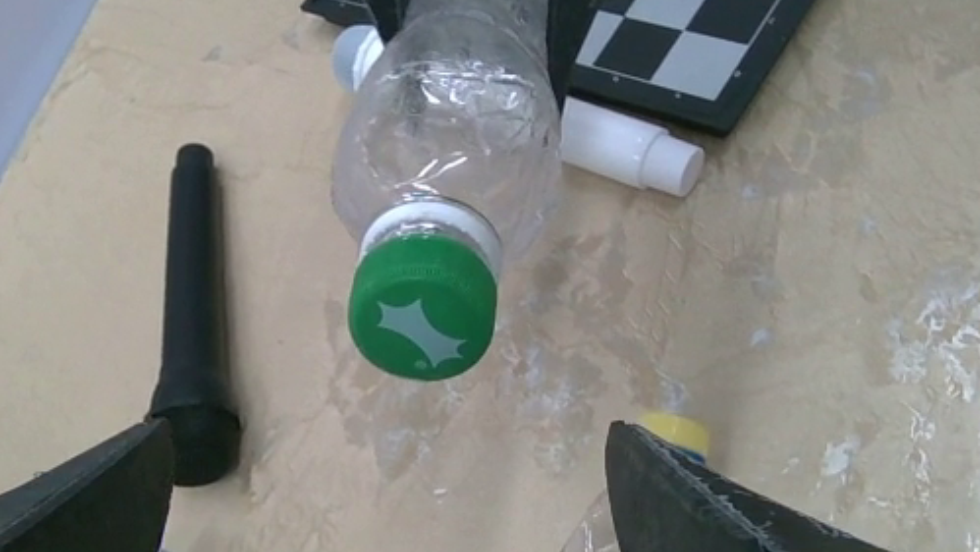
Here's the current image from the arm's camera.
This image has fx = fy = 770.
Query: Would tapping the black microphone from the left move it closer to the middle of the image?
Result: Yes.
Query: If a grasp were aimed at the exact centre of this view, on which side of the black microphone would the gripper close, right or left?
Result: Right.
